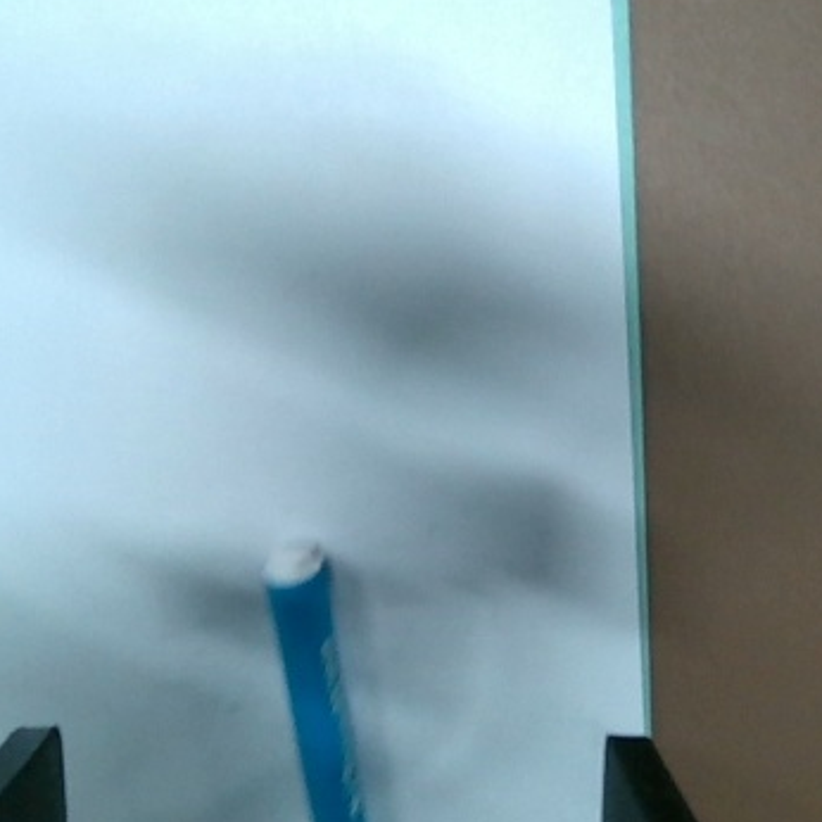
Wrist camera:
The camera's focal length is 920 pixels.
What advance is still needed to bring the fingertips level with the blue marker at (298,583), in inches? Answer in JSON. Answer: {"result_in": 2.9}
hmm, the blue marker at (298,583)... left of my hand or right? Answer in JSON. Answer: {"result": "left"}
